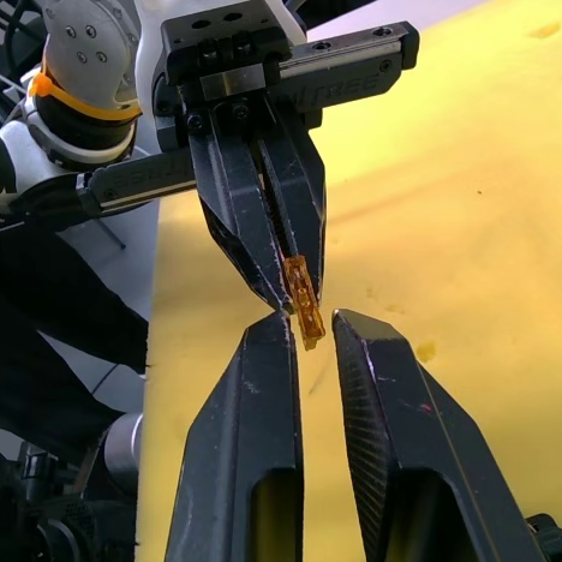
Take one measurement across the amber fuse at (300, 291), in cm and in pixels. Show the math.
Real span ≈ 2.0 cm
Endpoints: (291, 257), (316, 343)
Span in pixels = √((316 − 291)² + (343 − 257)²) = 90 px
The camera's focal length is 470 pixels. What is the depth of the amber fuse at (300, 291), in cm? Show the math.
Depth = focal length × real span ÷ span in pixels = 470 × 2.0 ÷ 90 = 10.4 cm
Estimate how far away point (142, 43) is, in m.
0.156
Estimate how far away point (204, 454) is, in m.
0.062
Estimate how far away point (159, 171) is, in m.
0.152
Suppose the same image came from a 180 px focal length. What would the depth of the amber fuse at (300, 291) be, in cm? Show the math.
Depth = focal length × real span ÷ span in pixels = 180 × 2.0 ÷ 90 = 4.0 cm
